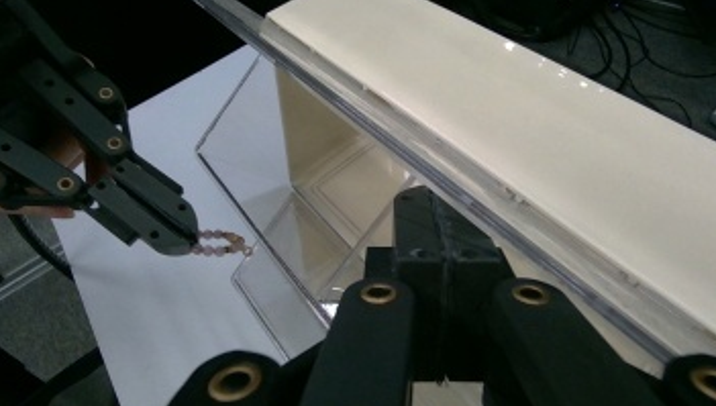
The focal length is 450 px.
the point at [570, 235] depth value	0.14 meters.
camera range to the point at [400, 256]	0.08 meters.
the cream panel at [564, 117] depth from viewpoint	0.17 meters.
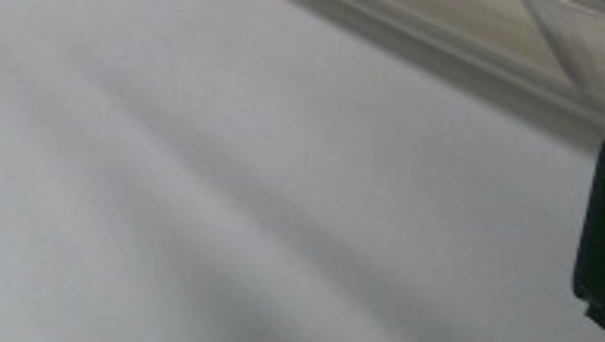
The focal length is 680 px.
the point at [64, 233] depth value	0.19 meters.
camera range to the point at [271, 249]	0.18 meters.
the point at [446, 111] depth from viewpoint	0.19 meters.
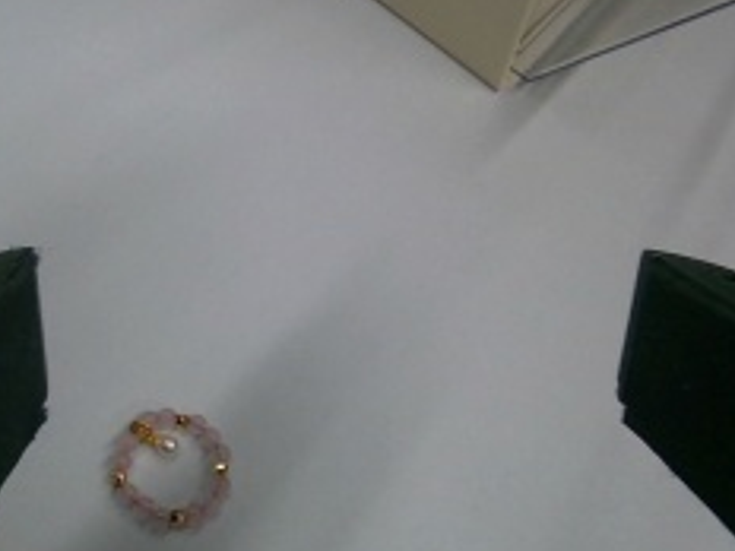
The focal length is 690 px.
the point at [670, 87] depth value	0.32 meters.
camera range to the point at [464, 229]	0.23 meters.
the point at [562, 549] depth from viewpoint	0.19 meters.
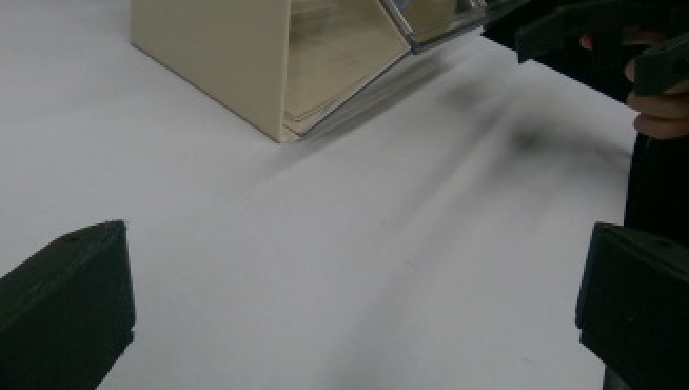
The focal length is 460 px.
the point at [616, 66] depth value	0.34 meters.
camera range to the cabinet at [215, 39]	0.25 meters.
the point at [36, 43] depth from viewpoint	0.26 meters.
